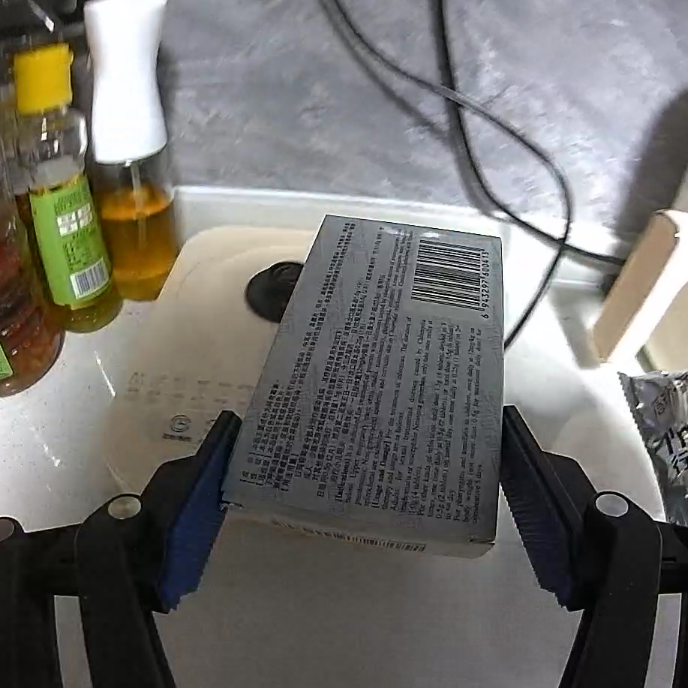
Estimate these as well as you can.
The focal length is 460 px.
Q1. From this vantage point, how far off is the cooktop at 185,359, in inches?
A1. Roughly 9.3 inches.

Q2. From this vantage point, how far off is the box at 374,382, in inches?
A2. Roughly 4.4 inches.

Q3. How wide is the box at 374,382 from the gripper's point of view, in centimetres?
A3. 6.1 centimetres or so.

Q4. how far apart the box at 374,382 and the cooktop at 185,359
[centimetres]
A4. The distance is about 15.9 centimetres.

